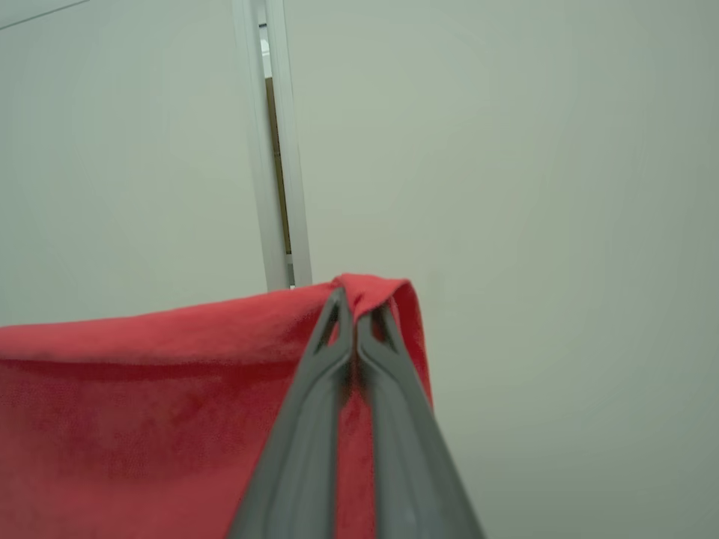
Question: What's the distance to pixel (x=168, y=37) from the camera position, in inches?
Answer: Estimated at 23.9 inches.

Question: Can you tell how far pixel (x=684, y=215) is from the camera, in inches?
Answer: It's about 21.4 inches away.

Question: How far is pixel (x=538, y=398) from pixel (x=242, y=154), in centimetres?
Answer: I'd say 62.9 centimetres.

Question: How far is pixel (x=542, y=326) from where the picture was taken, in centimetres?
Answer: Around 58.7 centimetres.

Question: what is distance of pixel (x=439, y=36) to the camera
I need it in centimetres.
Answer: I'd say 54.8 centimetres.

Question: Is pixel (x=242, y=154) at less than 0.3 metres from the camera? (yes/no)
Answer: no

